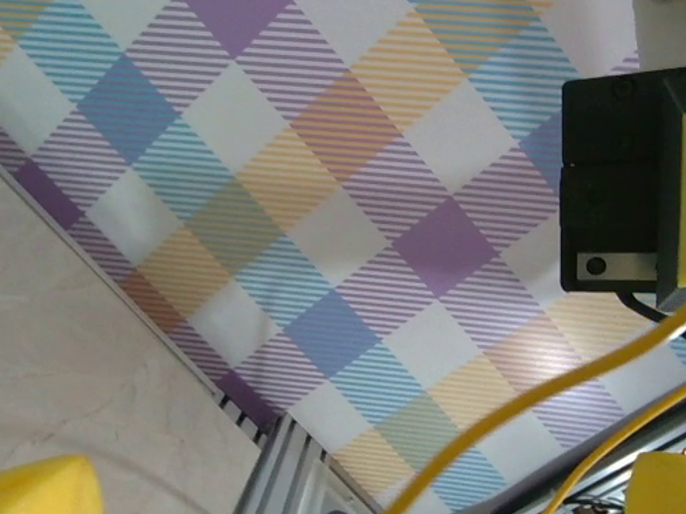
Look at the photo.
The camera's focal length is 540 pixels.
> How much more distant from the viewpoint is the spot at pixel (x=424, y=300) than the spot at pixel (x=650, y=494)? Answer in a sentence.
How much farther the spot at pixel (x=424, y=300) is than the spot at pixel (x=650, y=494) from the camera: 55.4 centimetres.
> Give me the depth of the spot at pixel (x=154, y=461). Answer in a sentence.
The spot at pixel (x=154, y=461) lies at roughly 48.4 centimetres from the camera.
> What's the straight distance from the spot at pixel (x=490, y=190) over to the spot at pixel (x=650, y=494)? Answer in a sentence.
Between the spot at pixel (x=490, y=190) and the spot at pixel (x=650, y=494), the distance is 53.1 centimetres.
> Find the distance between the spot at pixel (x=429, y=58) and the camera. Answer in a sentence.
Looking through the camera, the spot at pixel (x=429, y=58) is about 56.2 centimetres away.
> What's the range from the camera to the spot at pixel (x=558, y=289)? Answer in a sentence.
The spot at pixel (x=558, y=289) lies at roughly 61.2 centimetres from the camera.
